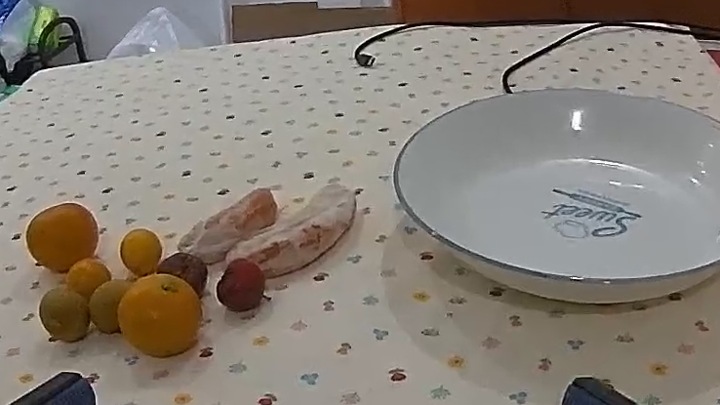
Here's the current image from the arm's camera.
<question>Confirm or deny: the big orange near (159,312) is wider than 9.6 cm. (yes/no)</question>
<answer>no</answer>
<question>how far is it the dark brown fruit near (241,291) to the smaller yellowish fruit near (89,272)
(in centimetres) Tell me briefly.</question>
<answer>Around 8.7 cm.</answer>
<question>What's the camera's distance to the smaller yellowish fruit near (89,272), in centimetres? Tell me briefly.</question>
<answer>I'd estimate 37.3 cm.</answer>
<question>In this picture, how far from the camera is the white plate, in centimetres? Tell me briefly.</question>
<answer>Close to 40.9 cm.</answer>
